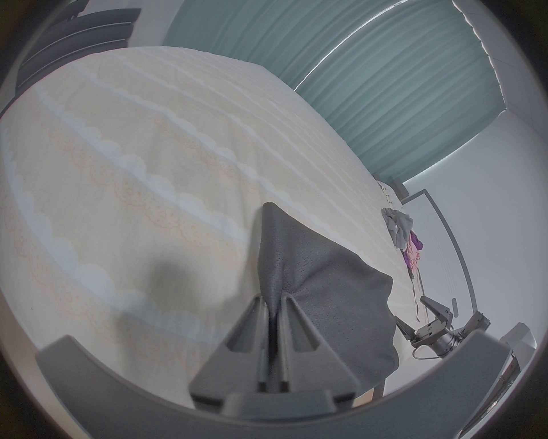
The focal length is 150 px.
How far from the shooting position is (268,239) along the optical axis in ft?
0.397

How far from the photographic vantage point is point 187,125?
0.129 meters

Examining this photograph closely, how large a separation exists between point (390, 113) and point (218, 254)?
1.862 m

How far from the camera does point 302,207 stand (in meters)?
0.194

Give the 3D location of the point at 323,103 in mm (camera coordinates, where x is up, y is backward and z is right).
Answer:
(1131, -1171, 485)

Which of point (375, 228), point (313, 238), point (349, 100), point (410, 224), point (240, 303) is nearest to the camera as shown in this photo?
point (240, 303)

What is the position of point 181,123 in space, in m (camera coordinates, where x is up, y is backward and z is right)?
(0.104, -0.125, -0.099)

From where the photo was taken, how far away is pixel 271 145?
21.8 centimetres

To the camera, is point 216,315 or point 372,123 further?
point 372,123

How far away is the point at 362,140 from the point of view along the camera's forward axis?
4.373 ft

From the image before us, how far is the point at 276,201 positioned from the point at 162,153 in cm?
12.3

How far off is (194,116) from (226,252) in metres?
0.163

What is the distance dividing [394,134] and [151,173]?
1951 mm

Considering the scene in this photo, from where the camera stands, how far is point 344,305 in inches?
5.83

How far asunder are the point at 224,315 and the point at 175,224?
0.224 feet

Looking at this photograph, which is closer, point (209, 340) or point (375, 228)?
point (209, 340)

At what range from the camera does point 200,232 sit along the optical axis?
98mm

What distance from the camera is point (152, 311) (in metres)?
0.060

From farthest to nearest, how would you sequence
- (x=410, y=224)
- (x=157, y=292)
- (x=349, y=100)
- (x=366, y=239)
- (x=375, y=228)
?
(x=349, y=100), (x=410, y=224), (x=375, y=228), (x=366, y=239), (x=157, y=292)

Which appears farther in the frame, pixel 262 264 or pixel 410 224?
pixel 410 224

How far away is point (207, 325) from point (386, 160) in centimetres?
206.9

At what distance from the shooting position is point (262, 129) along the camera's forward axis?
225mm

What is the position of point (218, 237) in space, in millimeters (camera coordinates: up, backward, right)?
(-13, -105, -40)
